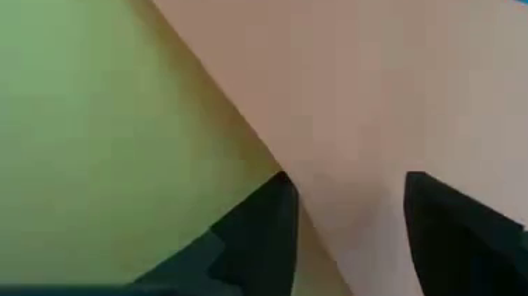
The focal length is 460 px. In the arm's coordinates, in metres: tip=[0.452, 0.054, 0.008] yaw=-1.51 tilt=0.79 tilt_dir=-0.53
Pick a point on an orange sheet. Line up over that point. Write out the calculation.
Orange sheet: pixel (426, 79)
Going straight down, the gripper lands at: (324, 204)
Gap right in the picture ≈ 0.041 m
Gap up in the picture ≈ 0.044 m
Picture right, in the arm's axes = (cos(yaw), sin(yaw)) = (cos(-1.51), sin(-1.51)) = (0.061, -0.998)
Picture up, in the arm's axes = (-sin(yaw), cos(yaw)) = (0.998, 0.061)
Move = gap right × picture right + gap up × picture up = 0.041 × (0.061, -0.998) + 0.044 × (0.998, 0.061) = (0.046, -0.038) m
Goal = tip + move = (0.452, 0.054) + (0.046, -0.038) = (0.498, 0.016) m
Length of the move = √(0.046² + (-0.038)²) = 0.060 m
Lined up before moving (within 0.02 m)? 0.060 ≥ 0.02, so no
